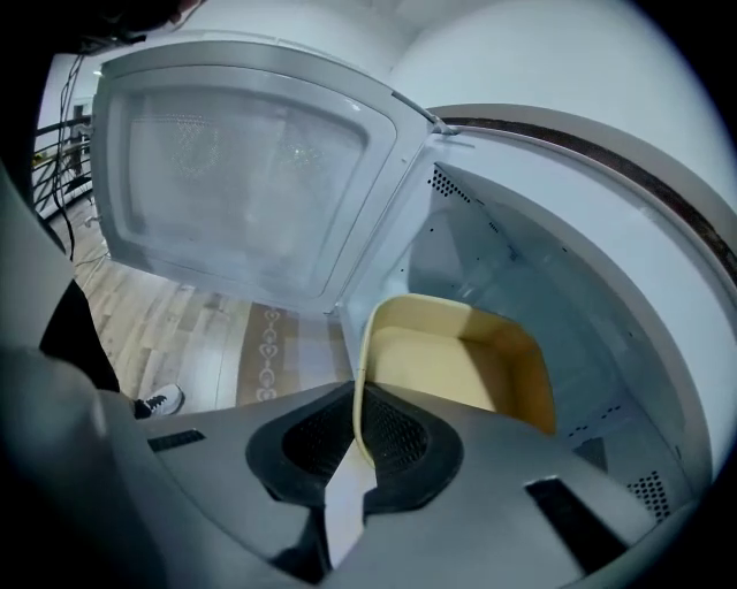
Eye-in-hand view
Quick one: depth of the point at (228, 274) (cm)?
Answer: 17
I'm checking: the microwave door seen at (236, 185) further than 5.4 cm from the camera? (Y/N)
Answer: Y
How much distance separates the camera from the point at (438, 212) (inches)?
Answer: 6
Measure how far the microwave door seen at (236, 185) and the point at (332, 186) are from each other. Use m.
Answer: 0.09
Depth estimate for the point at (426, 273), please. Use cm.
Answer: 26
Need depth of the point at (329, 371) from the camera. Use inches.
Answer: 8
